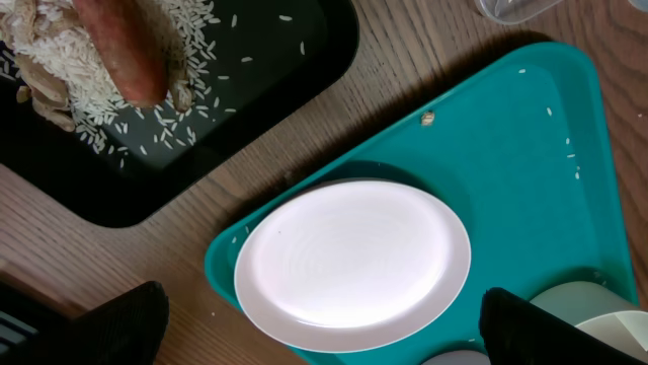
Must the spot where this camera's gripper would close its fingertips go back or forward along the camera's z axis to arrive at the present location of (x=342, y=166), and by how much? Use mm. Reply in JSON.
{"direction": "forward", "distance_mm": 133}

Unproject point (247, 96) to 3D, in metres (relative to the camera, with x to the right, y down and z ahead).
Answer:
(-0.047, -0.053, 0.199)

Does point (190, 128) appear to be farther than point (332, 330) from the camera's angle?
No

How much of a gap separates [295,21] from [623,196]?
0.305m

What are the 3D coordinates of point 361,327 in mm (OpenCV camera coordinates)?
(35, 137, 312)

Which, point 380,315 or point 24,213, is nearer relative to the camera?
point 24,213

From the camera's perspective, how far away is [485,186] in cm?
25.2

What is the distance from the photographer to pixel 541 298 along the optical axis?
0.322m

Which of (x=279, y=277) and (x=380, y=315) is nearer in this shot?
(x=279, y=277)

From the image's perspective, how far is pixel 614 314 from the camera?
279mm

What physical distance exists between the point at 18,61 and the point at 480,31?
25.5cm

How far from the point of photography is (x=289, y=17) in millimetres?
181

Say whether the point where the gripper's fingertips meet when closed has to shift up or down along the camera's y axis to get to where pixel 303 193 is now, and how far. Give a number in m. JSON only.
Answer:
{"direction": "up", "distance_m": 0.027}

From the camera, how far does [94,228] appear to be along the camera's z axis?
0.239m

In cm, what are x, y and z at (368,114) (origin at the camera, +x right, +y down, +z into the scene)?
(2.8, -4.6, 21.8)

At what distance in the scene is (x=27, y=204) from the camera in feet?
0.734

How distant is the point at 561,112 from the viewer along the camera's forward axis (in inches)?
8.98

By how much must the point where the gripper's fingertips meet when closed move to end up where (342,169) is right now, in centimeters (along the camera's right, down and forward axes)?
(1.3, -4.3, 13.5)

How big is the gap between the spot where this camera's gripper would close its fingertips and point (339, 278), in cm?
19.5

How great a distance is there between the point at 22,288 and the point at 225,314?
6.25 inches

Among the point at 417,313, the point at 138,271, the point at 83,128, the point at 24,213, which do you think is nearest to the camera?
the point at 83,128

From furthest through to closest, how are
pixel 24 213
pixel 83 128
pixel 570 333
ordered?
pixel 24 213
pixel 83 128
pixel 570 333

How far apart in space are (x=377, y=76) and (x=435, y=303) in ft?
0.669

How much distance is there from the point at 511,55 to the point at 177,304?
315 millimetres

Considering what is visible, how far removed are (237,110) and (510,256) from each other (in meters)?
0.264

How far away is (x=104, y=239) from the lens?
0.805 feet

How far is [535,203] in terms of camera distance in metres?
0.267
